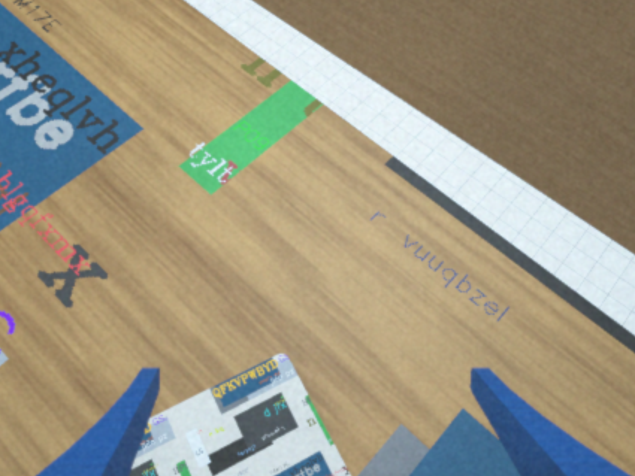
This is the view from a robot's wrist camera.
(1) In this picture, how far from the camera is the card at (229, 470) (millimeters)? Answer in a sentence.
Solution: The card at (229, 470) sits 222 mm from the camera.
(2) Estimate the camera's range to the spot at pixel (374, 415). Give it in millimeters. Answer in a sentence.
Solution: The distance from the camera to the spot at pixel (374, 415) is 236 mm.
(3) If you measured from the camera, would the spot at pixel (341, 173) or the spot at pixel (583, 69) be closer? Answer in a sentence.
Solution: Measured from the camera, the closer of the spot at pixel (341, 173) and the spot at pixel (583, 69) is the spot at pixel (341, 173).
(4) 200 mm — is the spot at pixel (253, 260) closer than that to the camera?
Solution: No
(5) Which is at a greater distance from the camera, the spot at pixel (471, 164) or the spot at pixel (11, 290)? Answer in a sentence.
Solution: Of the spot at pixel (471, 164) and the spot at pixel (11, 290), the one with the larger depth is the spot at pixel (471, 164).
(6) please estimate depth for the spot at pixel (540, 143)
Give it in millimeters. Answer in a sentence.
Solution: The spot at pixel (540, 143) has a depth from the camera of 1413 mm.
